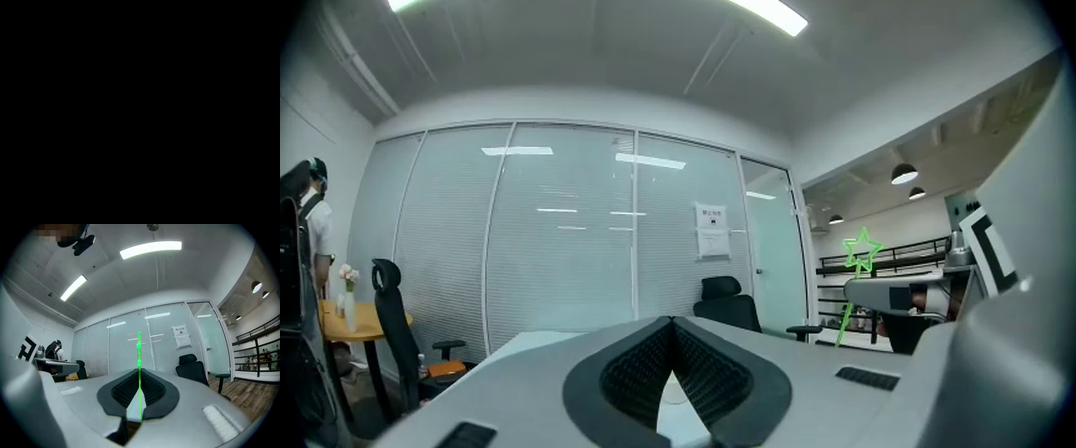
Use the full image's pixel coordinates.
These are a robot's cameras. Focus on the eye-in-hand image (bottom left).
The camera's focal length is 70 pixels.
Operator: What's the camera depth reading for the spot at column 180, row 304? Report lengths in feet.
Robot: 5.1
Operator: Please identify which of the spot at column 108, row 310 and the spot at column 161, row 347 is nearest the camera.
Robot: spot at column 161, row 347
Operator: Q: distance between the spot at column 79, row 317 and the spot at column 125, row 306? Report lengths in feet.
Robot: 9.2
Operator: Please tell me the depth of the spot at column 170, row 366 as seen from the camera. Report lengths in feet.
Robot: 4.0
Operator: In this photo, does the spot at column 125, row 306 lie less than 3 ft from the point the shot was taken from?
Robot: No.
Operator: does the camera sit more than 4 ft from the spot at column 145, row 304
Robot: Yes.
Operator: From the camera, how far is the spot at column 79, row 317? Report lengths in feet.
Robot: 8.8
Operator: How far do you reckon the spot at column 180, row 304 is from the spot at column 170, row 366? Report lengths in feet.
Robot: 5.3
